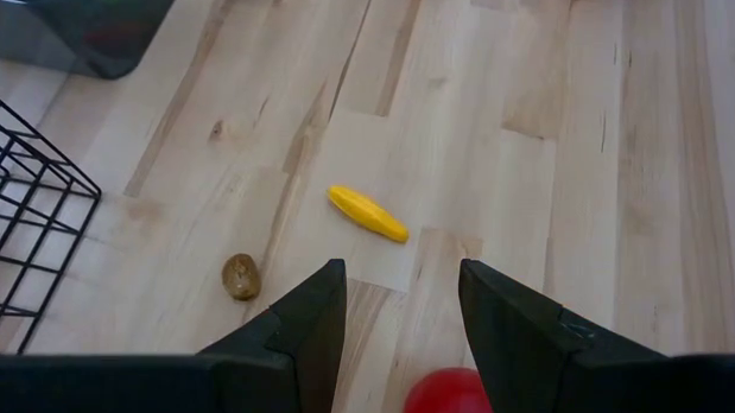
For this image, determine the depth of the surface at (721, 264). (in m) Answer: I'd say 0.26 m.
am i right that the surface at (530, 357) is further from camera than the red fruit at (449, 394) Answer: no
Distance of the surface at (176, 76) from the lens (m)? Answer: It's 0.32 m away.
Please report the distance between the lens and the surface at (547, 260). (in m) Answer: 0.26 m or so.
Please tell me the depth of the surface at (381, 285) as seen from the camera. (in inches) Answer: The surface at (381, 285) sits about 10 in away.
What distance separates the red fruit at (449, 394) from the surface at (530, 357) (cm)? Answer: They're about 14 cm apart.
